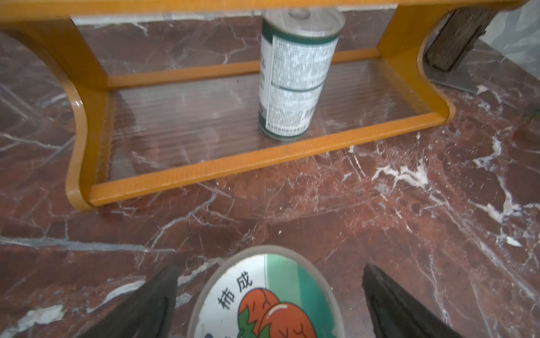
Question: From this vantage point, how far off is point (356, 90) (mm)?
Answer: 342 millimeters

Question: How far is point (169, 26) from me, looking through this camera (mm)?
Answer: 394 millimeters

Question: What is the depth separation between point (283, 121) and point (467, 146), the farther of the two (mm)?
Answer: 75 millimeters

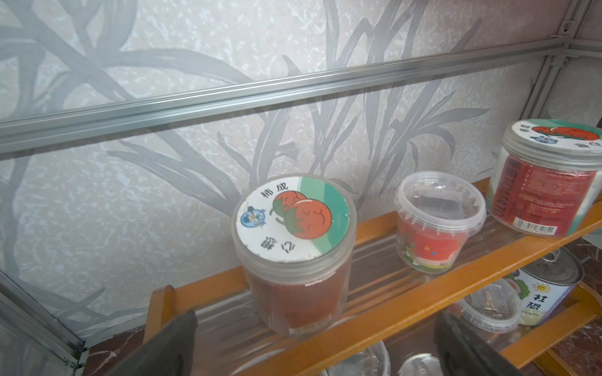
Question: From this vantage point, how far off is point (131, 49) (mm)?
Answer: 331 millimeters

Question: How far is point (566, 131) from me, looking through this camera (mm)?
Answer: 223 millimeters

Question: What is the depth separation between point (513, 308) and point (141, 107), the farther of the two (mm)?
Answer: 83 millimeters

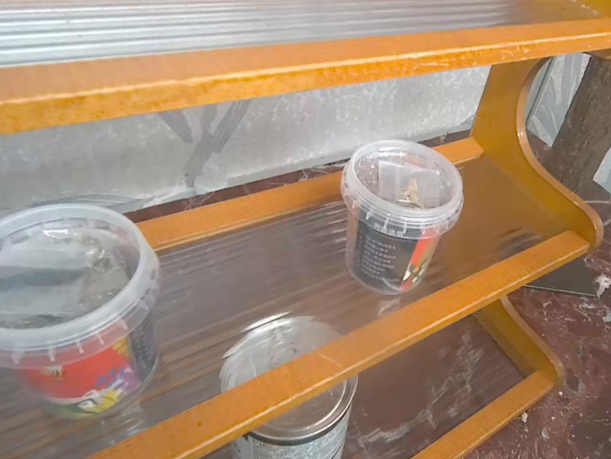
Question: From this vantage point, how far off is point (454, 31) (mm)?
Answer: 215 millimeters

Question: How far is point (357, 267) from me, looking through this camera (mm)?
Answer: 286 millimeters

Question: What is the depth separation between point (72, 441) and point (415, 383), the farther of the two (mm)?
Answer: 195 millimeters

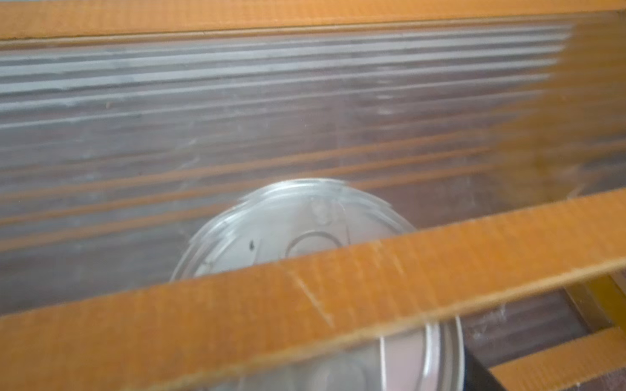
Question: From this vantage point, how far off is point (162, 24) (mm)?
Answer: 119 millimeters

Question: How far is point (70, 30) from me, looking through this camera (mm)?
Answer: 111 millimeters

Question: What is the depth separation between point (498, 238) and point (525, 24), the farther of the two (mm)?
Answer: 74 millimeters

